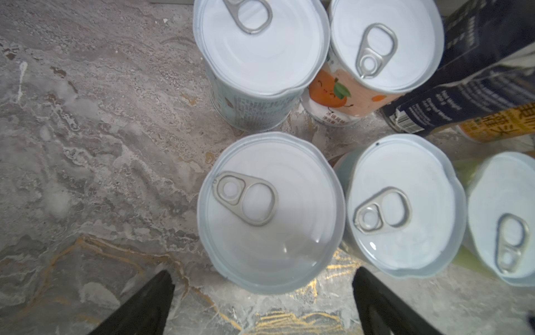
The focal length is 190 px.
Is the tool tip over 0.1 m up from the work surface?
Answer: no
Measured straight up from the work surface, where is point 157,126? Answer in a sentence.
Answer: Its height is 0.000 m.
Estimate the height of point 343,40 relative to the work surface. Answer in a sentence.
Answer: It's 0.060 m up.
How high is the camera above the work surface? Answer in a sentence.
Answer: The camera is at 0.155 m.
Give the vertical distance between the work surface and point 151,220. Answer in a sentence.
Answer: It's 0.000 m up.
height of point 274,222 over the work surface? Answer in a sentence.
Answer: Its height is 0.063 m.
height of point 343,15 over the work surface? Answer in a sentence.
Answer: Its height is 0.060 m.
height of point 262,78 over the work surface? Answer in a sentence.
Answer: It's 0.059 m up.
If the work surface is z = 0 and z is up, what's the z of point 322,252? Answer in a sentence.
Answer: It's 0.065 m up.
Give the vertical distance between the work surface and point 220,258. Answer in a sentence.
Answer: Its height is 0.063 m.
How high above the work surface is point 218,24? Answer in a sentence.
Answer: It's 0.060 m up.
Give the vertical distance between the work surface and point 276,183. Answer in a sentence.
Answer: It's 0.063 m up.
